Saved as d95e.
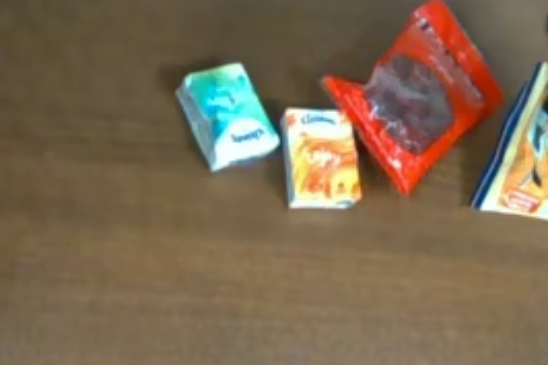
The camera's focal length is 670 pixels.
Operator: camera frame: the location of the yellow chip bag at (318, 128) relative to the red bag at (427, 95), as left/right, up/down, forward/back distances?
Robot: 0.09m left, 0.02m down, 0.05m back
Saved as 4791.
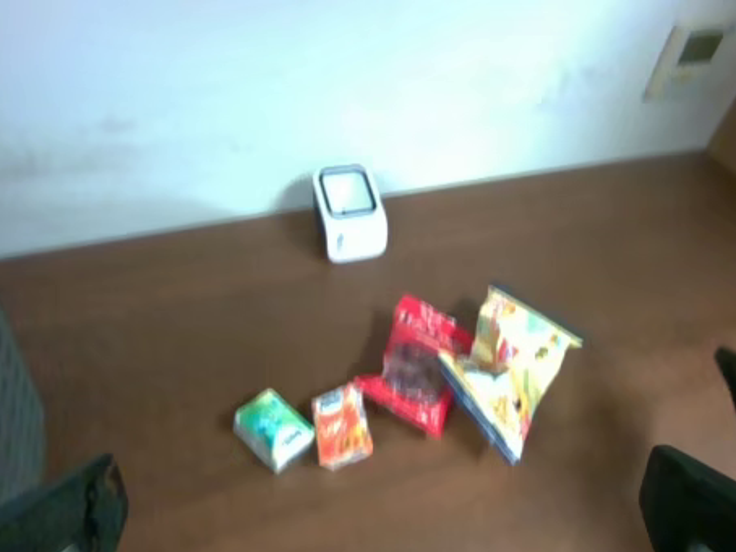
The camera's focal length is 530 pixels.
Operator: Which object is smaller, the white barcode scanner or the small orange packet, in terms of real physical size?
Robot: the small orange packet
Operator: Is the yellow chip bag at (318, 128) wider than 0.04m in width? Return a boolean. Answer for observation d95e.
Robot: true
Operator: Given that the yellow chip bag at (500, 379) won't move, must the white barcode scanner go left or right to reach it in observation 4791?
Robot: right
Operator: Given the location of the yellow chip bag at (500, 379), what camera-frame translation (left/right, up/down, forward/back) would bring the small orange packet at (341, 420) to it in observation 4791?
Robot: 0.17m right, 0.04m up, 0.00m forward
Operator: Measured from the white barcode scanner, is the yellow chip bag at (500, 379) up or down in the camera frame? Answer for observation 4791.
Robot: down
